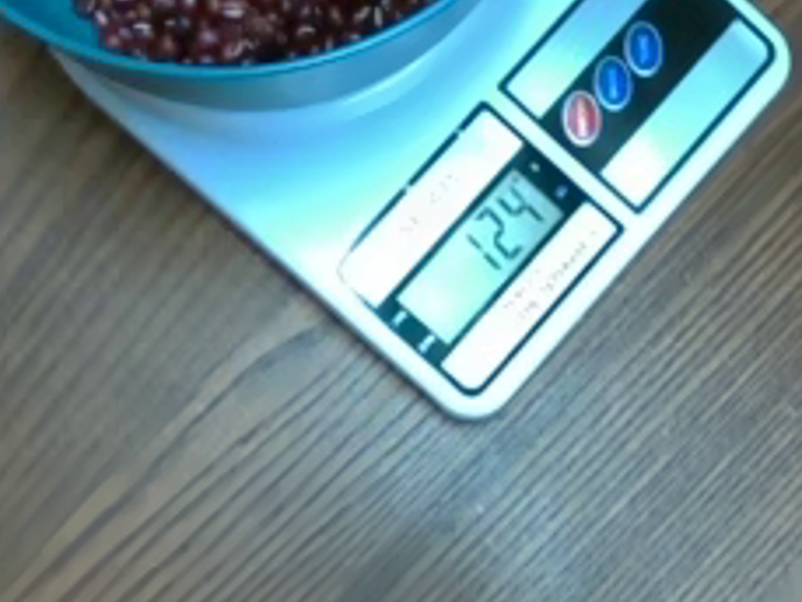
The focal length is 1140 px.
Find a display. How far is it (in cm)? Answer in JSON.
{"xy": [499, 236], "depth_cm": 32.9}
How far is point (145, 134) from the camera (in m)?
0.32
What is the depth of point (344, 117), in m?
0.32
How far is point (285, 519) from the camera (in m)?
0.33
